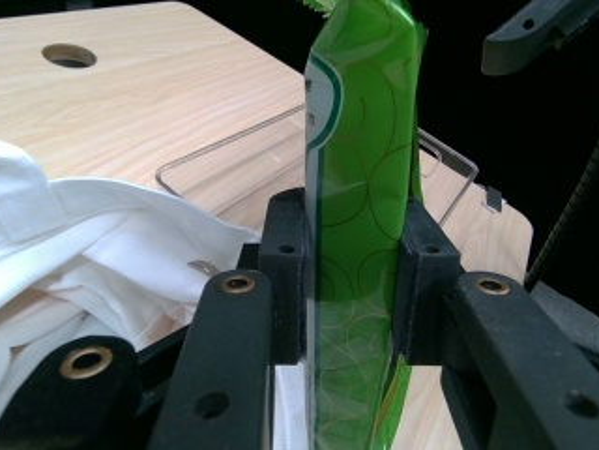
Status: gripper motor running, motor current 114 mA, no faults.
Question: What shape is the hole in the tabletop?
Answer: Round

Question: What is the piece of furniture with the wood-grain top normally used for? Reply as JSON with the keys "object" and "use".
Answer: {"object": "table", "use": "holding things on a flat surface"}

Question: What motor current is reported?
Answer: 114 mA

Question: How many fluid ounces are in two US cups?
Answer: 16 fluid ounces

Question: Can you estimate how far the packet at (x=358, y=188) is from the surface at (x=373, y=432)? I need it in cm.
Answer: 6.6

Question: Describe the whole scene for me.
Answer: A black two-fingered gripper is holding a shiny green packet upright in the middle of the view. Behind it are a light wood-grain tabletop with a clear plastic item on it, and some crumpled white fabric on the left. The background beyond the table is very dark.

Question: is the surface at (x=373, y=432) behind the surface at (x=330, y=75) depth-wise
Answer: yes

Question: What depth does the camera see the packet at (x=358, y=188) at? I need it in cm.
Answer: 8.3

